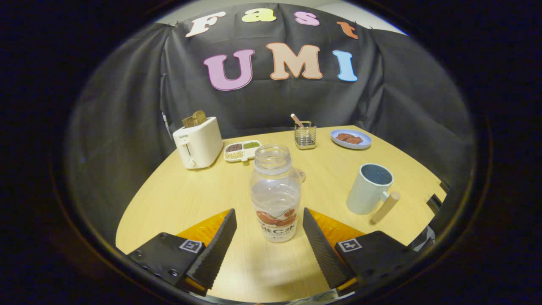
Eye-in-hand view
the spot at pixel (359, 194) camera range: 23 cm.
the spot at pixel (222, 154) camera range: 54 cm.
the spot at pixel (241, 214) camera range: 27 cm.
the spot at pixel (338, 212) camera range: 26 cm.
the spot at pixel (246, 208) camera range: 28 cm.
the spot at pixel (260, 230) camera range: 23 cm.
